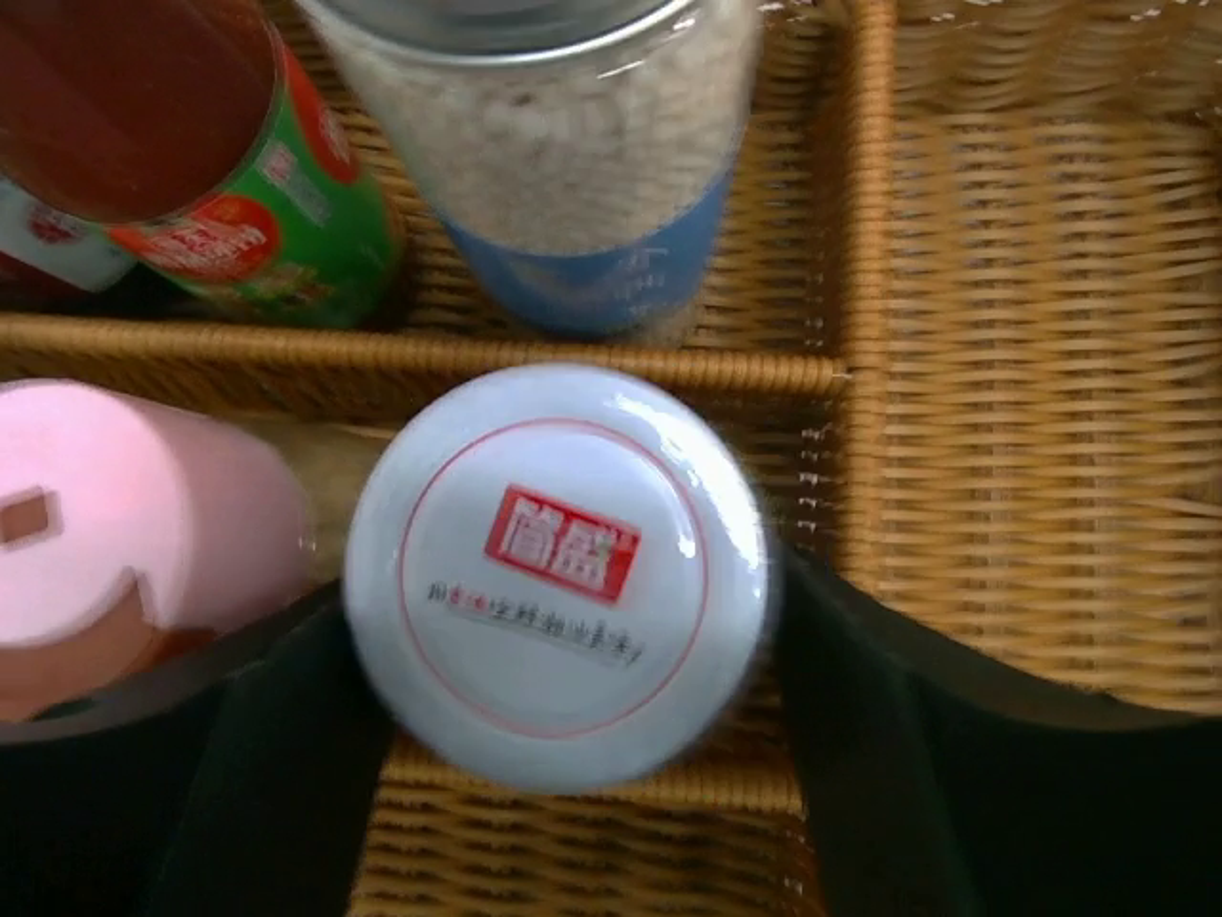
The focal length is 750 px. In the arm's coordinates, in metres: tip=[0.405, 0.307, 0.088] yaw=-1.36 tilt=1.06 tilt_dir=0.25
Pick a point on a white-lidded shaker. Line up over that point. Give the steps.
White-lidded shaker: pixel (556, 575)
Spot straight below the gripper: (589, 562)
Offset right in the picture ≈ 0.001 m
Offset up in the picture ≈ -0.004 m
Picture right, in the arm's axes = (cos(yaw), sin(yaw)) = (cos(-1.36), sin(-1.36)) = (0.209, -0.978)
Picture up, in the arm's axes = (-sin(yaw), cos(yaw)) = (0.978, 0.209)
Move = offset right · picture right + offset up · picture up = 0.001 · (0.209, -0.978) + (-0.004) · (0.978, 0.209) = (-0.004, -0.002) m
Goal = tip + move = (0.405, 0.307) + (-0.004, -0.002) = (0.401, 0.305) m
Length of the move = √((-0.004)² + (-0.002)²) = 0.004 m
Already lined up (within 0.02 m)? 0.004 < 0.02, so yes
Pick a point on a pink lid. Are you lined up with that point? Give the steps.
Pink lid: pixel (115, 516)
Spot straight below the gripper: (589, 562)
Offset right in the picture ≈ -0.054 m
Offset up in the picture ≈ 0.003 m
Picture right, in the arm's axes = (cos(yaw), sin(yaw)) = (cos(-1.36), sin(-1.36)) = (0.209, -0.978)
Picture up, in the arm's axes = (-sin(yaw), cos(yaw)) = (0.978, 0.209)
Move = offset right · picture right + offset up · picture up = -0.054 · (0.209, -0.978) + 0.003 · (0.978, 0.209) = (-0.008, 0.053) m
Goal = tip + move = (0.405, 0.307) + (-0.008, 0.053) = (0.397, 0.360) m
Length of the move = √((-0.008)² + 0.053²) = 0.054 m
Lined up (within 0.02 m)? 0.054 ≥ 0.02, so no
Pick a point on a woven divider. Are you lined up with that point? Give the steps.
Woven divider: pixel (421, 354)
Spot straight below the gripper: (589, 562)
Offset right in the picture ≈ -0.036 m
Offset up in the picture ≈ 0.045 m
Picture right, in the arm's axes = (cos(yaw), sin(yaw)) = (cos(-1.36), sin(-1.36)) = (0.209, -0.978)
Picture up, in the arm's axes = (-sin(yaw), cos(yaw)) = (0.978, 0.209)
Move = offset right · picture right + offset up · picture up = -0.036 · (0.209, -0.978) + 0.045 · (0.978, 0.209) = (0.036, 0.045) m
Goal = tip + move = (0.405, 0.307) + (0.036, 0.045) = (0.441, 0.352) m
Length of the move = √(0.036² + 0.045²) = 0.058 m
Lined up (within 0.02 m)? 0.058 ≥ 0.02, so no
